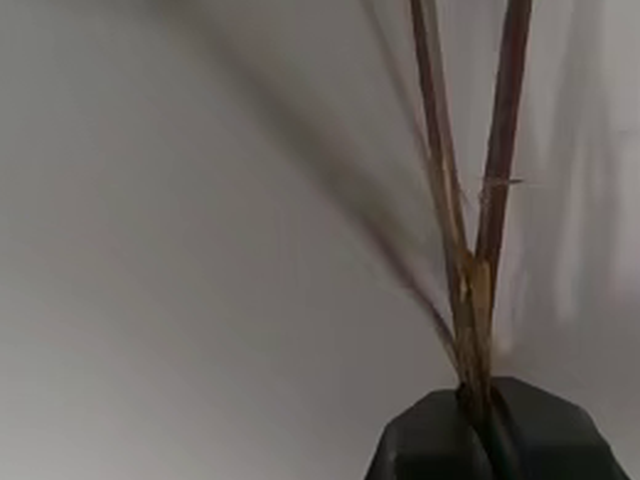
Depth of point (496, 262) from the viewer? Round it.
~11 centimetres
Which of the two, point (606, 62) or point (505, 424), is further from the camera?
point (606, 62)
Point (542, 269) is how far from the camera? Round it.
~11 centimetres
distance camera point (446, 422)
Round it.
~8 centimetres
